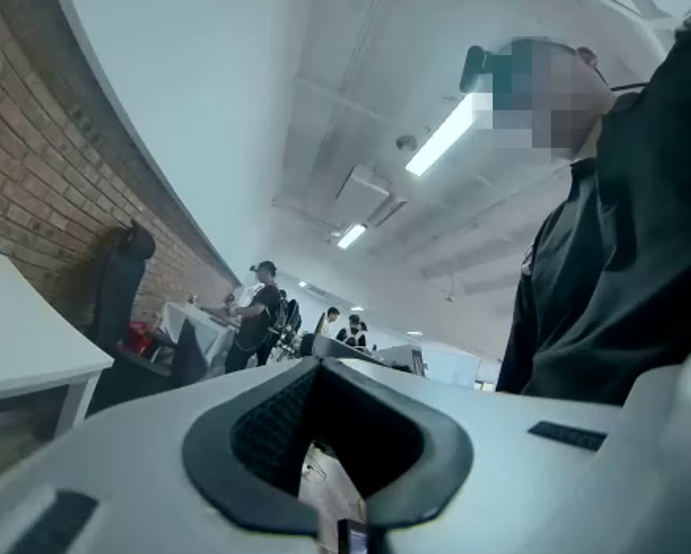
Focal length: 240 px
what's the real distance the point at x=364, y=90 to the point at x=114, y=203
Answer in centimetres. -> 217.5
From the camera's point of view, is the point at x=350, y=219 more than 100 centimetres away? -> yep
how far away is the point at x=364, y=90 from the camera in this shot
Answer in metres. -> 1.808
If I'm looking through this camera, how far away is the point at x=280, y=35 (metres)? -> 1.098
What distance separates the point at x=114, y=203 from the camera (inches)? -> 31.2
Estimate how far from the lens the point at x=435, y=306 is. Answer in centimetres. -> 532.9
